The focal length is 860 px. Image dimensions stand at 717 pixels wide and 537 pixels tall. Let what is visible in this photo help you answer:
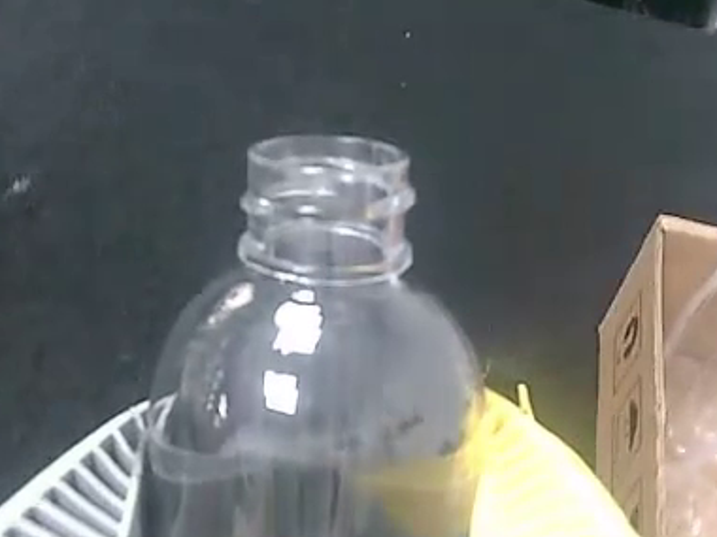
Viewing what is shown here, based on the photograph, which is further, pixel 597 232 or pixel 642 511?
pixel 597 232

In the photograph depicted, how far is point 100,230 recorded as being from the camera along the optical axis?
29.7 cm

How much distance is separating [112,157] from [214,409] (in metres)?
0.24

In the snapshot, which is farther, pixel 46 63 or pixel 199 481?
pixel 46 63

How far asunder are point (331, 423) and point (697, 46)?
395 mm

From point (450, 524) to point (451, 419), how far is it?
0.01m

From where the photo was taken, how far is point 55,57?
35.4 centimetres

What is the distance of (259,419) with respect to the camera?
0.10 m

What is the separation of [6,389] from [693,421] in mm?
210

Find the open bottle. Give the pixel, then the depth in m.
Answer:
(321, 340), 0.099 m

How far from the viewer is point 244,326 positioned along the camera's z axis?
4.02 inches

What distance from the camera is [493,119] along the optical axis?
0.37 meters

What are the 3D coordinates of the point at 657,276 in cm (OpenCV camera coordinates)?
(8.6, 0.2, 25.5)

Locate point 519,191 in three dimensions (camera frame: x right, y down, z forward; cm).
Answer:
(6.4, -3.1, 34.3)

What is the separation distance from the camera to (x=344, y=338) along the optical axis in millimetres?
99

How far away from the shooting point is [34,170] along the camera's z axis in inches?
12.23

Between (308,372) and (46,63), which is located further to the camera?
(46,63)

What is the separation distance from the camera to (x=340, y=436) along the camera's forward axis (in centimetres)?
9.7
